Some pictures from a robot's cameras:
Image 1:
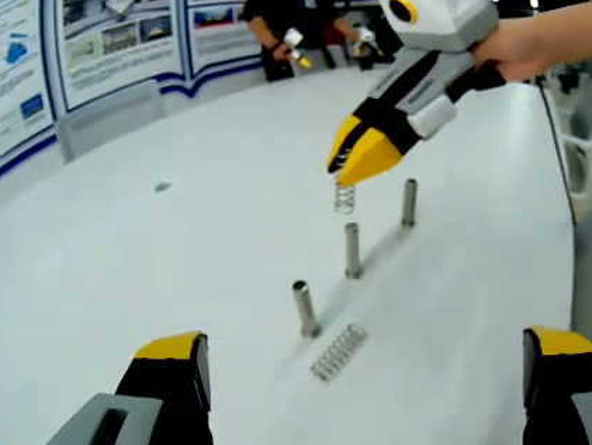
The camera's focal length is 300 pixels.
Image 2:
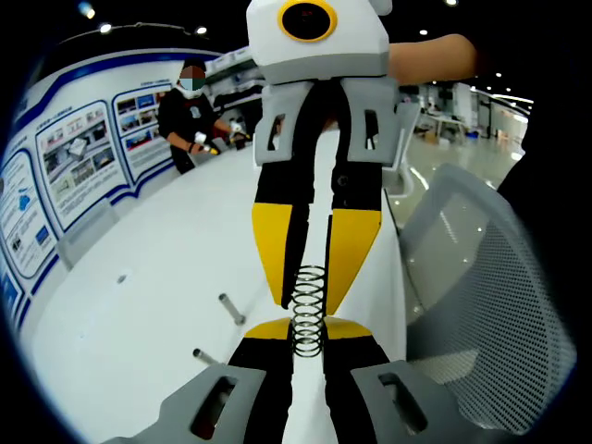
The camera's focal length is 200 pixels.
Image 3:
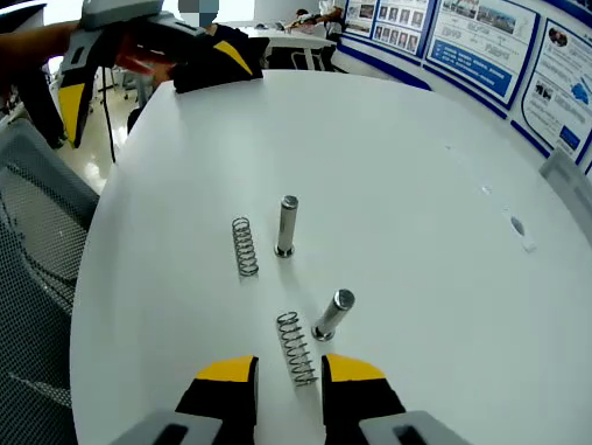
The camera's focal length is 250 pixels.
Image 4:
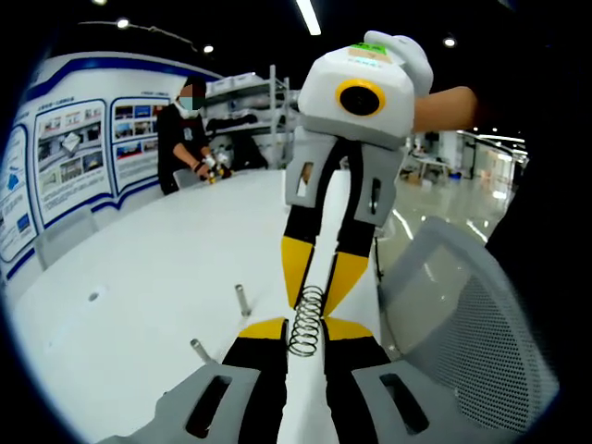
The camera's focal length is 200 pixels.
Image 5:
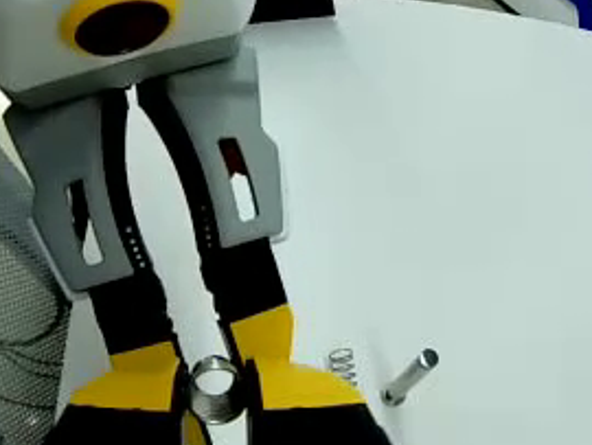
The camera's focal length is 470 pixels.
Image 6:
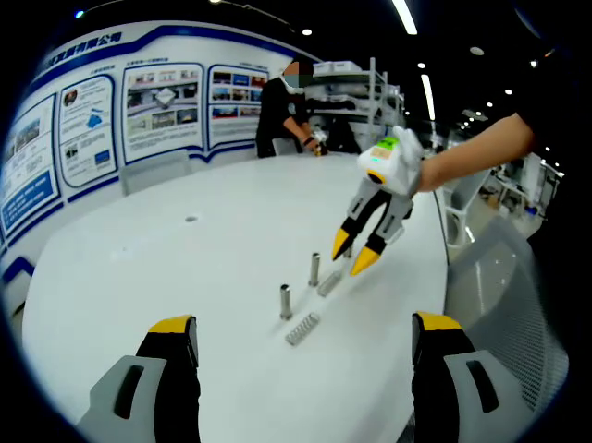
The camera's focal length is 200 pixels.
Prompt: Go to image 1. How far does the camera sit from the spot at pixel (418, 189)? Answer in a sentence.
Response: The depth is 39.4 centimeters.

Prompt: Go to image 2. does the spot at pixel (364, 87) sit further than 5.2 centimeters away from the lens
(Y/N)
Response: Y

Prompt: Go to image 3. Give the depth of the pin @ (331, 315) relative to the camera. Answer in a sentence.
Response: The pin @ (331, 315) sits about 13.0 centimeters away.

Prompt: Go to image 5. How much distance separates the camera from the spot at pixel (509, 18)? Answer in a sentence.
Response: I'd say 79.1 centimeters.

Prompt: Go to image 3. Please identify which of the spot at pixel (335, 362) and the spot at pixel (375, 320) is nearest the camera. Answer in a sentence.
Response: The spot at pixel (335, 362) is nearer.

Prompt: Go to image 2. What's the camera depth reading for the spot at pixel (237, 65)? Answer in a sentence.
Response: It's roughly 174.8 centimeters from the lens.

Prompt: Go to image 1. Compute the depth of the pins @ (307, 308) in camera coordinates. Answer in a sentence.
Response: That's 21.5 centimeters.

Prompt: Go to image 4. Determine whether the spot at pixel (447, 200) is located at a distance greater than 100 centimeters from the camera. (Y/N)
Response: Y

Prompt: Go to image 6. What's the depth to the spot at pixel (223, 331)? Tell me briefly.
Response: Approximately 21.7 centimeters.

